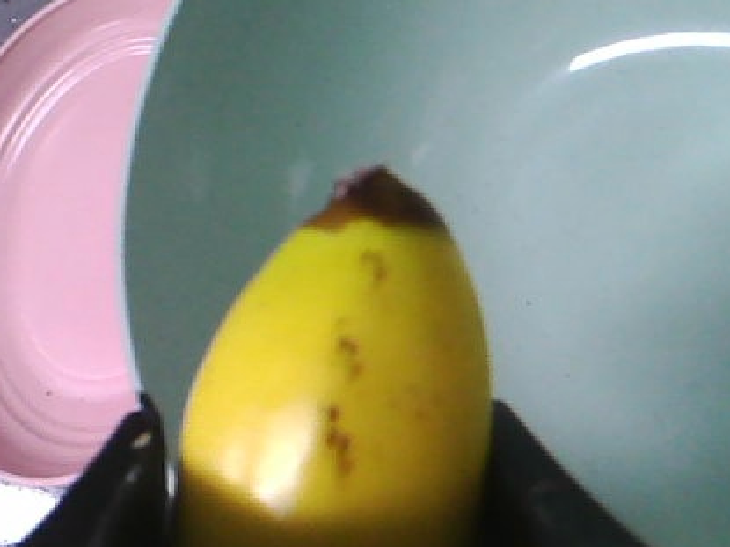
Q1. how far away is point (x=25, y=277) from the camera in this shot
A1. Looks like 14.6 inches.

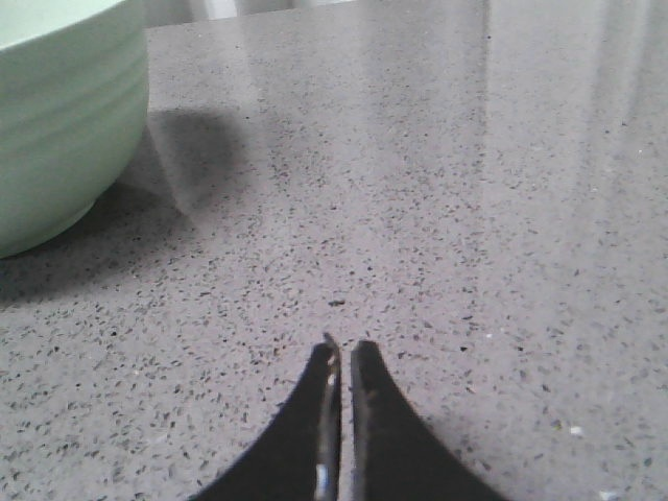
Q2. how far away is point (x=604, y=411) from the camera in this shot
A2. Looks like 5.7 inches.

